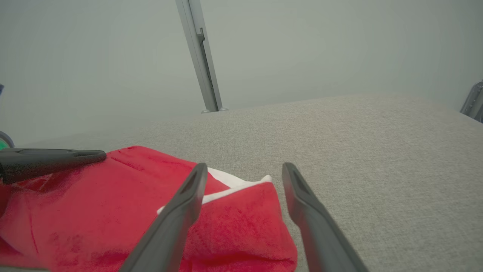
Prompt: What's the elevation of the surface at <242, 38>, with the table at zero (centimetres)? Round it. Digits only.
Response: 10

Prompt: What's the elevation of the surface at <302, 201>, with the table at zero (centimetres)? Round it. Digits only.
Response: 8

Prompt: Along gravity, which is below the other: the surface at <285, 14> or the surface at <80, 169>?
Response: surface at <80, 169>

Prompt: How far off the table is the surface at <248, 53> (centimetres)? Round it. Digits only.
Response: 6

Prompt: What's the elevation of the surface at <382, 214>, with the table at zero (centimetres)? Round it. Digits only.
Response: 0

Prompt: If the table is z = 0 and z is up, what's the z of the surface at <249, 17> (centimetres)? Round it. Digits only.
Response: 15

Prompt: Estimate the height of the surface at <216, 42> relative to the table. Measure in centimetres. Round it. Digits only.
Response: 10

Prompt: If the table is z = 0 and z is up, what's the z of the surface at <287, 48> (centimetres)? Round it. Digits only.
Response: 6

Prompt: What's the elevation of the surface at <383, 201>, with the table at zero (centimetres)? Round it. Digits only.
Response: 0

